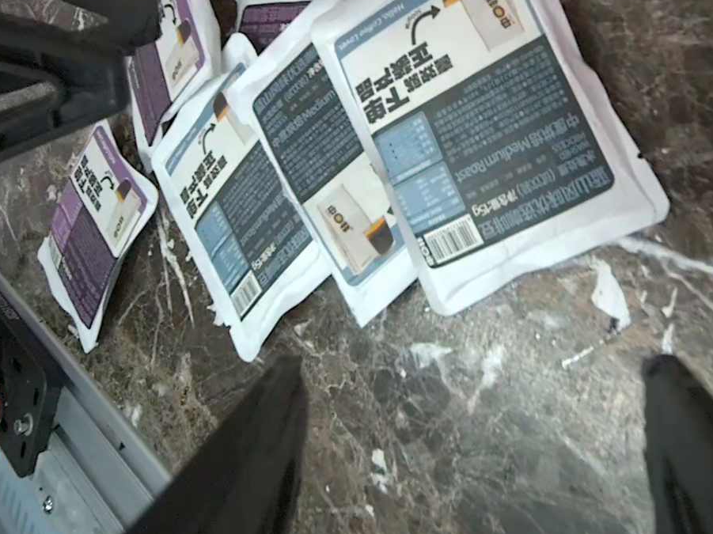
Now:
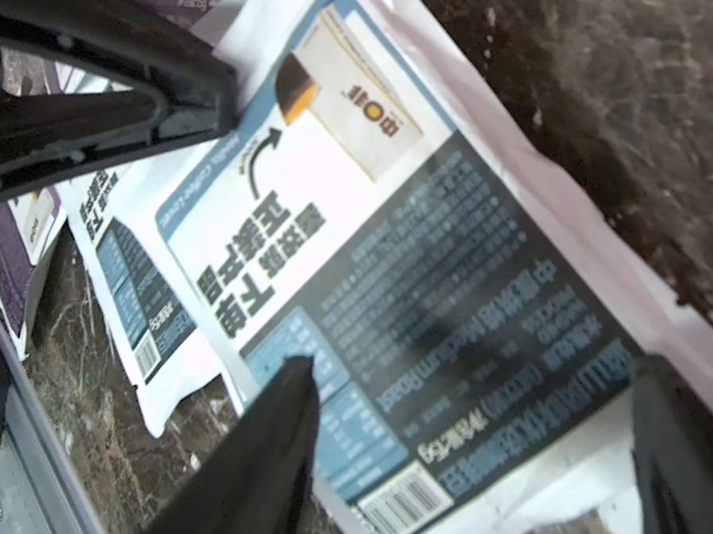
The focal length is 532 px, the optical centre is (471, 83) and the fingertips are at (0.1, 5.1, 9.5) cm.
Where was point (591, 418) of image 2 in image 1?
[576, 207]
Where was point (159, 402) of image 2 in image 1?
[255, 330]
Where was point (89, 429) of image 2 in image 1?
[162, 394]
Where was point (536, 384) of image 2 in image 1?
[550, 181]
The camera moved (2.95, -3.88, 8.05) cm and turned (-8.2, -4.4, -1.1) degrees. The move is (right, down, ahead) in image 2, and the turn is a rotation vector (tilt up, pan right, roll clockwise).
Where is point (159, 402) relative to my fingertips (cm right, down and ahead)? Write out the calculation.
Same point in image 1: (255, 330)
Lens distortion: small
Without the rotation = (255, 330) rotated by (8.2, 4.4, 1.1) degrees = (307, 234)
Disparity in y = 234 − 402 = -168 px
Pixels from centre = 234 − 83 = 151 px
Depth = (focal length × move down − pixels from centre × move ahead) / disparity = (532 × (-3.88) − 151 × 8.05) / (-168) = (-2064.16 − 1215.55) / (-168) = -3279.71 / (-168) = 19.5 cm
Right of the camera ≈ -11.5 cm
Down from the camera ≈ 10.9 cm
Offset = (right, down, depth) − fingertips = (-11.5, 10.9, 19.5) − (0.1, 5.1, 9.5) = (-11.6, 5.8, 10.0) cm
Would closing now pinch that exact spot? no
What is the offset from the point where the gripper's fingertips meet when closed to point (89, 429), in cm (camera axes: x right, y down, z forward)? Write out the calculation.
Same point in image 1: (162, 394)
Lens distortion: small
Without the rotation = (162, 394) rotated by (8.2, 4.4, 1.1) degrees = (228, 285)
Disparity in y = 285 − 429 = -144 px
Pixels from centre = 285 − 83 = 202 px
Depth = (focal length × move down − pixels from centre × move ahead) / disparity = (532 × (-3.88) − 202 × 8.05) / (-144) = (-2064.16 − 1626.1) / (-144) = -3690.26 / (-144) = 25.6 cm
Right of the camera ≈ -18.4 cm
Down from the camera ≈ 15.6 cm
Offset = (right, down, depth) − fingertips = (-18.4, 15.6, 25.6) − (0.1, 5.1, 9.5) = (-18.5, 10.5, 16.1) cm
Would closing now pinch that exact spot? no
